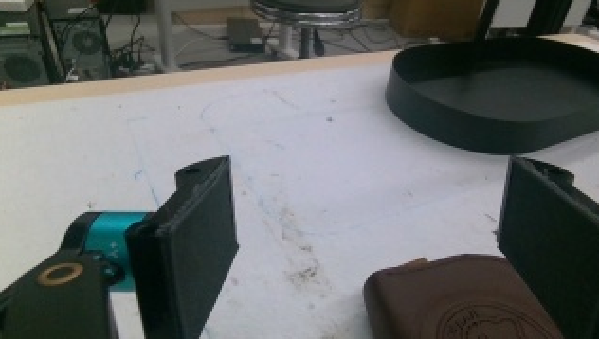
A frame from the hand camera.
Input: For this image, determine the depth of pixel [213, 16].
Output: Close to 2.425 meters.
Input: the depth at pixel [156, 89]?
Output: It's 0.355 meters away.
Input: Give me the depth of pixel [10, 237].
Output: Depth: 0.214 meters.
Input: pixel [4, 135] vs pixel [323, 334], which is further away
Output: Pixel [4, 135] lies farther out.
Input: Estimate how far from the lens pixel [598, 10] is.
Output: Looks like 3.108 meters.
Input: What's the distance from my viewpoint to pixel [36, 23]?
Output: I'd say 1.329 meters.
